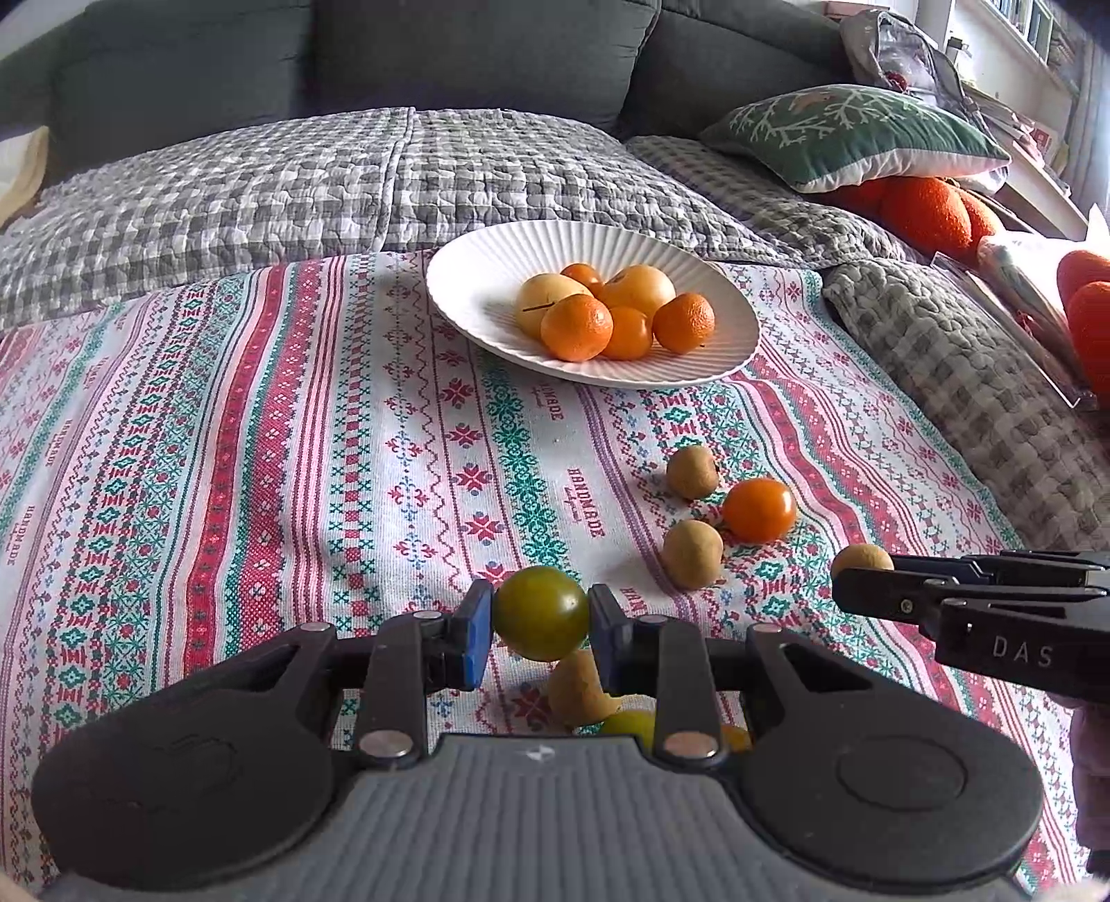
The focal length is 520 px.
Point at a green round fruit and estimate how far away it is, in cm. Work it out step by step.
Pixel: (541, 612)
Edges: (507, 579), (576, 648)
Span in the image = √((576 − 507)² + (648 − 579)²) = 98 px
Physical span ≈ 2.8 cm
Distance = focal length × physical span / span in the image = 520 × 2.8 / 98 = 14.9 cm
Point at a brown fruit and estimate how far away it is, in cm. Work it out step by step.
Pixel: (692, 467)
Edges: (684, 447), (698, 498)
Span in the image = √((698 − 684)² + (498 − 447)²) = 53 px
Physical span ≈ 2.5 cm
Distance = focal length × physical span / span in the image = 520 × 2.5 / 53 = 24.5 cm
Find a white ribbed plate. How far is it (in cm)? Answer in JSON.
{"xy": [476, 277], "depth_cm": 31.8}
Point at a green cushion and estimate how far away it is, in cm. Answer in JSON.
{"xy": [830, 136], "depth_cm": 44.2}
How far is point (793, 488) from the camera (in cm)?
25.7
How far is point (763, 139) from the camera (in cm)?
52.7
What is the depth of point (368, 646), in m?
0.094
